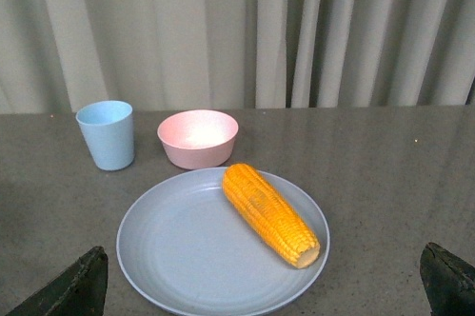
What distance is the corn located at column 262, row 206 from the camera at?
Roughly 416 millimeters from the viewpoint.
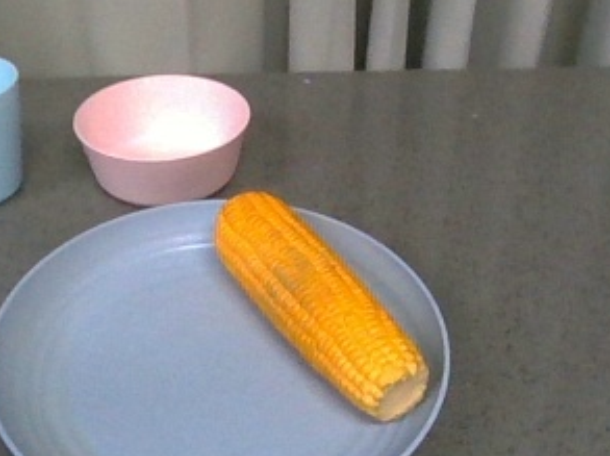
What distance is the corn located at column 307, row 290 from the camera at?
Roughly 413 millimeters from the viewpoint.
